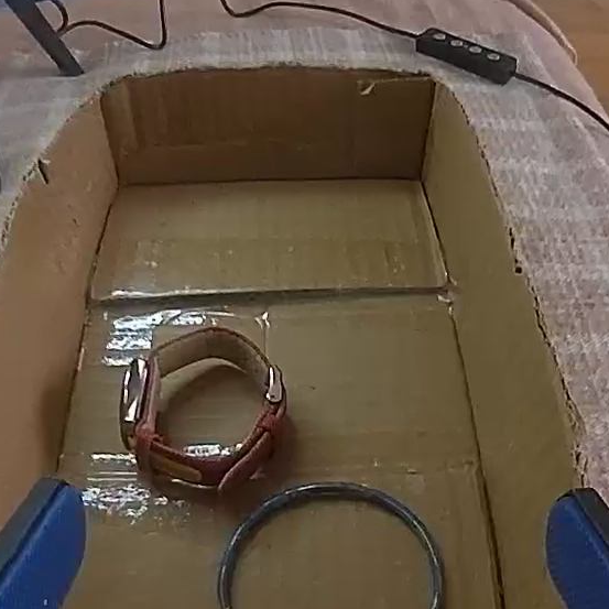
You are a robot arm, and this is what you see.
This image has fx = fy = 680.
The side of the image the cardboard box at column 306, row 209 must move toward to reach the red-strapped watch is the left.
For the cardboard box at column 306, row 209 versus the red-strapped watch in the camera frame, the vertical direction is up.
